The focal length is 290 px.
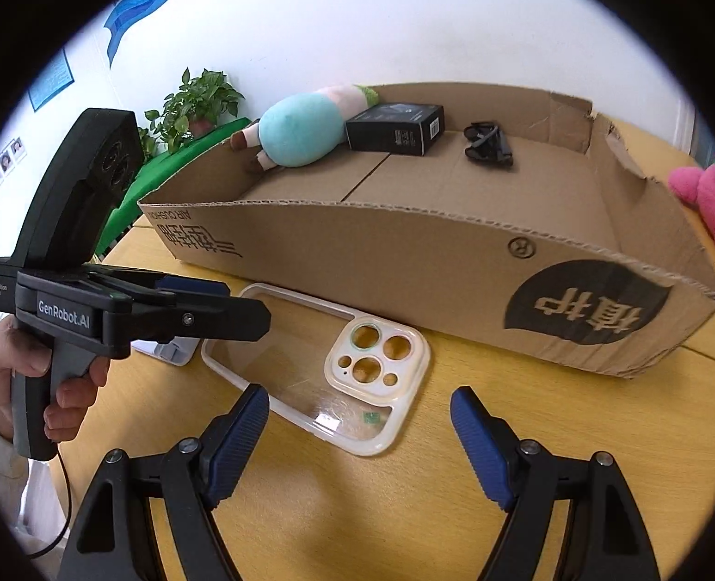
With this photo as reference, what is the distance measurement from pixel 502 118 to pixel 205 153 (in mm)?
389

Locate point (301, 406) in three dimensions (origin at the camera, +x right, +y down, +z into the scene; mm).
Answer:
(-31, 63, 145)

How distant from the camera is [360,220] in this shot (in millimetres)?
108

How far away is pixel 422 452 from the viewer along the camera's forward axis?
0.386ft

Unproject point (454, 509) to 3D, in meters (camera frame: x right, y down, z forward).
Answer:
(0.045, 0.098, 0.095)

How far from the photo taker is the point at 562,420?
0.348ft

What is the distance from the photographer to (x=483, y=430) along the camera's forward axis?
79 mm

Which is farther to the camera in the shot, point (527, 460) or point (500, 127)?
point (500, 127)

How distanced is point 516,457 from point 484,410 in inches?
1.06

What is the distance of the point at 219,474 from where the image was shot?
0.063 m

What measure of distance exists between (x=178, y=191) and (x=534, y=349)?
0.363m

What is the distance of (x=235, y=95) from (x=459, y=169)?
1.229 metres

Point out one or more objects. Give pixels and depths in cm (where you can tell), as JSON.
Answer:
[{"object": "clear phone case", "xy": [320, 359]}, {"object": "tabletop", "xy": [404, 497], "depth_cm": 10.5}, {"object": "cardboard box", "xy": [404, 266], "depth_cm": 11.9}]

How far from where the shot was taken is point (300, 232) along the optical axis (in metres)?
0.133

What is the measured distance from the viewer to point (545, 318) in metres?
0.100

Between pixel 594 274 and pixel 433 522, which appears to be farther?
pixel 433 522

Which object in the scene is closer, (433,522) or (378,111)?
(433,522)

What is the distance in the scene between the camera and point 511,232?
79 millimetres
